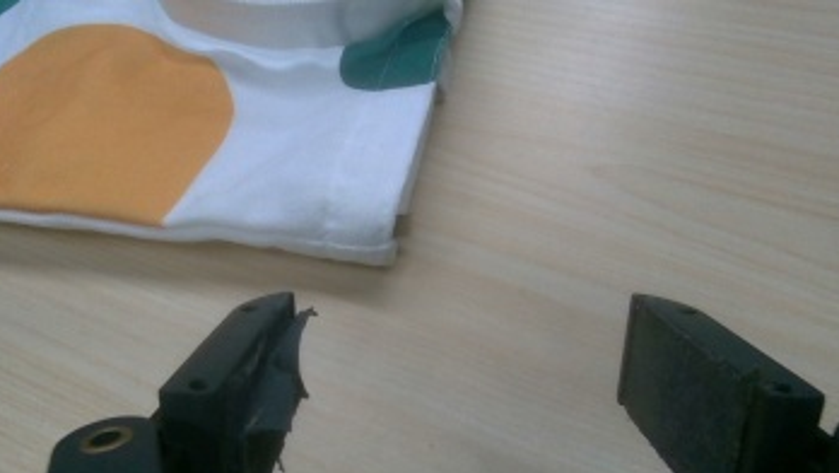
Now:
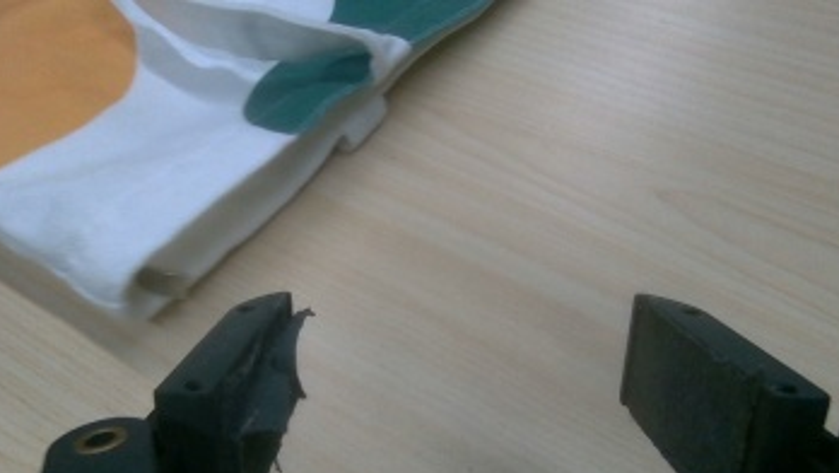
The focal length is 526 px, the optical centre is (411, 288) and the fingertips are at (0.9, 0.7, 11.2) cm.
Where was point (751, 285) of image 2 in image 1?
[688, 245]
